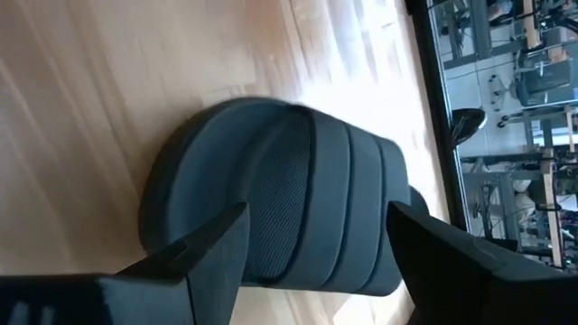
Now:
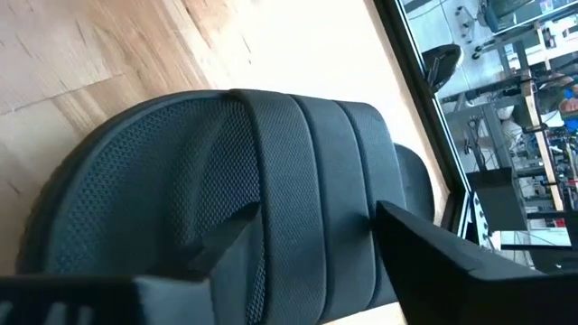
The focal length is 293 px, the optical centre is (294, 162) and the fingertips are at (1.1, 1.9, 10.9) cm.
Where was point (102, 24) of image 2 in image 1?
[258, 50]
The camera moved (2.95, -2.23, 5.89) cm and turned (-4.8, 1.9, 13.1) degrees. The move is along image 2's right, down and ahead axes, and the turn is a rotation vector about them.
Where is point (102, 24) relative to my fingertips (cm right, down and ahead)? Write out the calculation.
In image 1: (258, 50)
Lens distortion: small
With the camera's turn undone = (258, 50) rotated by (4.8, -1.9, -13.1) degrees = (218, 33)
Disparity in x = 218 - 102 = 116 px
Pixels from centre = 218 - 294 = -76 px
Depth = (focal length * move right - pixels from centre * move ahead) / disparity = (293 * 2.95 - (-76) * 5.89) / 116 = (864.35 - (-447.64)) / 116 = 1311.99 / 116 = 11.3 cm
Right of the camera = (x - centre x) * depth / focal length = (102 - 294) * 11.3 / 293 = -7.4 cm
Down from the camera = (y - centre y) * depth / focal length = (24 - 162) * 11.3 / 293 = -5.3 cm
Offset = (right, down, depth) - fingertips = (-7.4, -5.3, 11.3) - (1.1, 1.9, 10.9) = (-8.5, -7.2, 0.4) cm
Would closing now pinch that exact spot? no
